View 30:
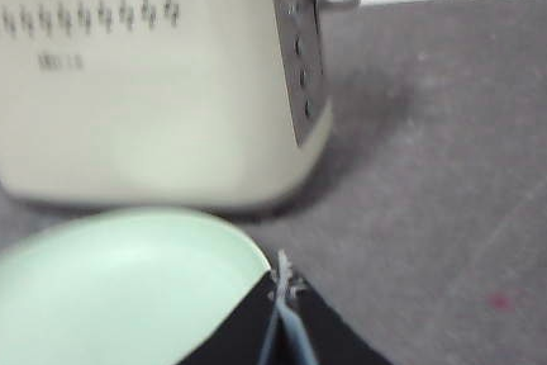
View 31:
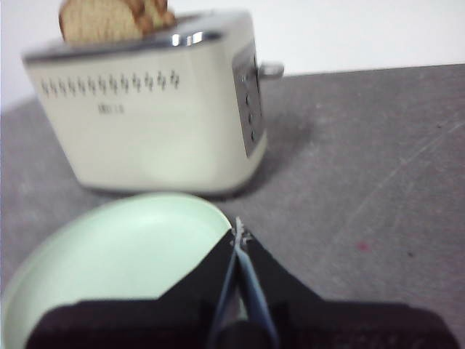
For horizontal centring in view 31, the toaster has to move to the right.
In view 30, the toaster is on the left.
